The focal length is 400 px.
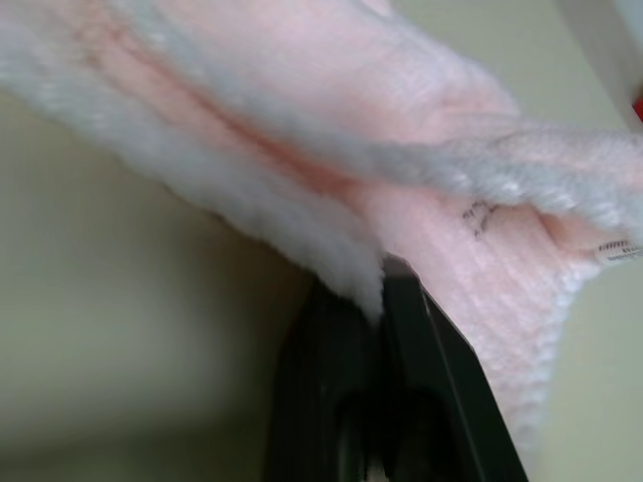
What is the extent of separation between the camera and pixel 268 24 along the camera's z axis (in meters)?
0.095

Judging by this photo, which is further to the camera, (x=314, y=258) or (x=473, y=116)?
(x=473, y=116)

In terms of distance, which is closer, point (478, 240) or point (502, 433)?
point (502, 433)

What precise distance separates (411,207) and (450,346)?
4.2cm

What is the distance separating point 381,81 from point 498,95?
0.048 m

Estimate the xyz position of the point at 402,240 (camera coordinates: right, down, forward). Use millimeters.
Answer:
(21, 0, 96)

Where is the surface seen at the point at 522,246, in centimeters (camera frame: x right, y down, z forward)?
(5.9, 0.2, 11.3)

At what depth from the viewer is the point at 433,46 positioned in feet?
0.381

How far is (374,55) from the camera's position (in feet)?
0.352

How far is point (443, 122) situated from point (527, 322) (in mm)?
61

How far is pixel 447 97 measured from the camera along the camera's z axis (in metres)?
0.113

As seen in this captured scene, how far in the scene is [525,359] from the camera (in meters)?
0.105

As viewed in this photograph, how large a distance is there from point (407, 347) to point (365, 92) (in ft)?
0.226

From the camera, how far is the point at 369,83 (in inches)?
4.07

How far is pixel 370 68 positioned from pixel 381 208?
0.041 m

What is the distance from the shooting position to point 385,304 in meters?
0.065

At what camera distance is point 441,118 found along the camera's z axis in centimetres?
11.1

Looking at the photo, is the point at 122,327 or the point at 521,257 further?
the point at 521,257

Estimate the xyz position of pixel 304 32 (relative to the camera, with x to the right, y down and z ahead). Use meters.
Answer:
(-0.003, -0.053, 0.101)

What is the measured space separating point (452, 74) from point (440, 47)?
11 millimetres

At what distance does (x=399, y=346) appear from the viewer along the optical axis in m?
0.060
